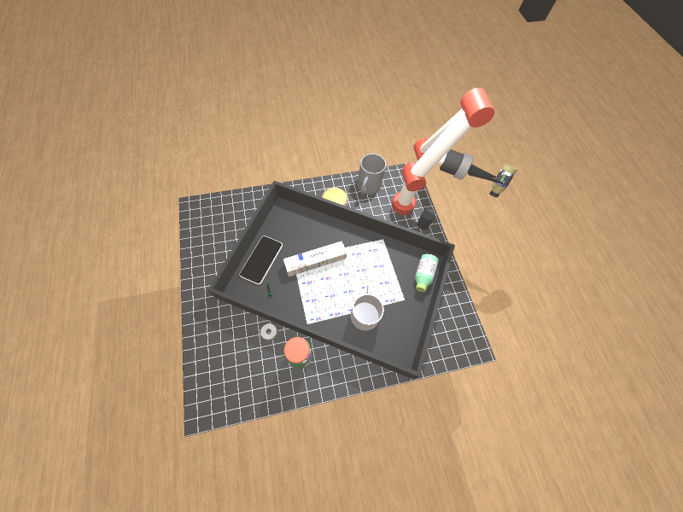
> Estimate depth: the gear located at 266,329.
89.1 centimeters
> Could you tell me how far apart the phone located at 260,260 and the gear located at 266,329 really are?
21.6 centimeters
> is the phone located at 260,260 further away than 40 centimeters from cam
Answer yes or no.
yes
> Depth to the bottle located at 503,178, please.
103.6 centimeters
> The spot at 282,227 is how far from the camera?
104.6 centimeters
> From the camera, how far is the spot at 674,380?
152.1 centimeters
